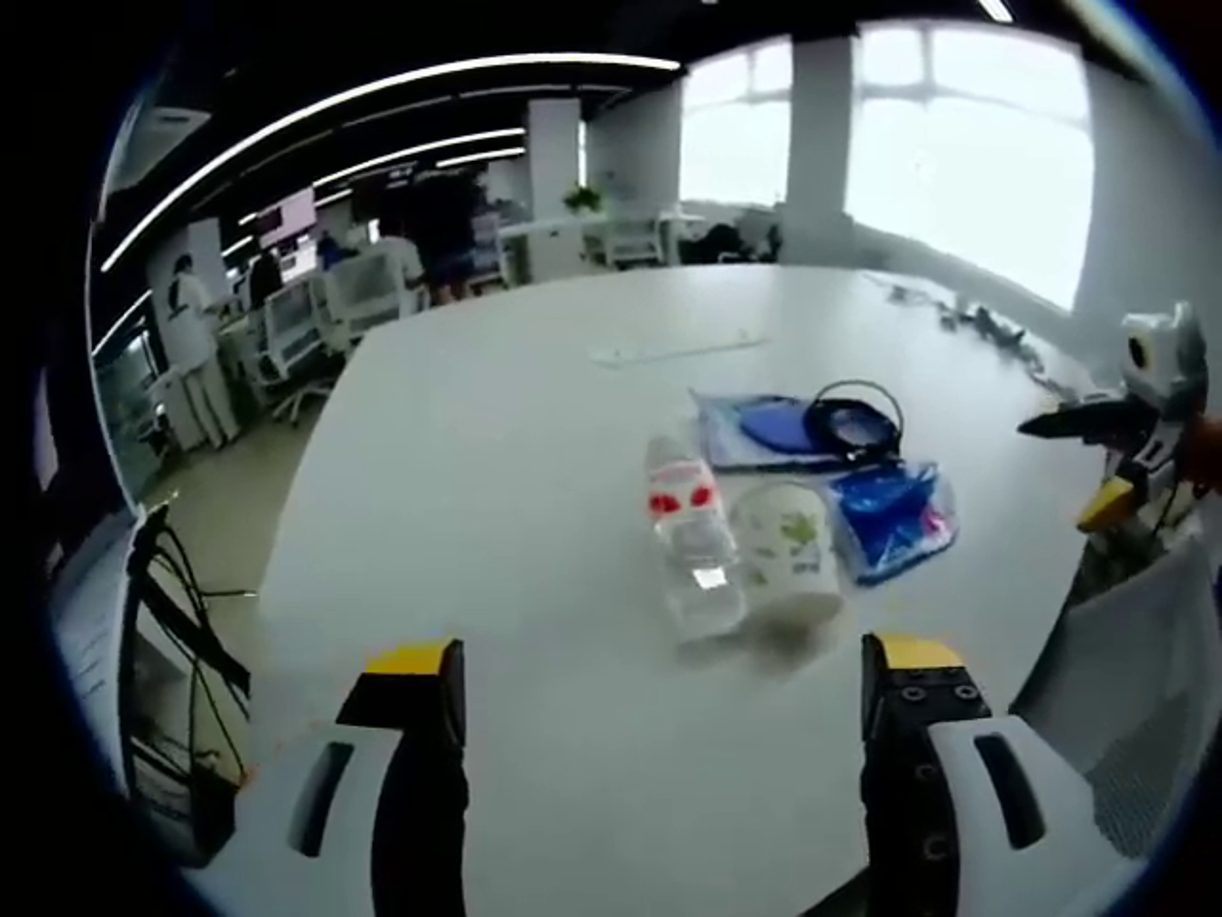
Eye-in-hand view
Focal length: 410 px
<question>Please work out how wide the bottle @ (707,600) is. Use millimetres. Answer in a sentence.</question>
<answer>The true width of the bottle @ (707,600) is 45 millimeters.</answer>
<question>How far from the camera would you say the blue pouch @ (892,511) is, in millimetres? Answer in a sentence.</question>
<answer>The blue pouch @ (892,511) sits 296 millimeters from the camera.</answer>
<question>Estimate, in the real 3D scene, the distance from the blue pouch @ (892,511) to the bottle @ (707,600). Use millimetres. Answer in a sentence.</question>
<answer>The Euclidean distance from the blue pouch @ (892,511) to the bottle @ (707,600) measures 185 millimeters.</answer>
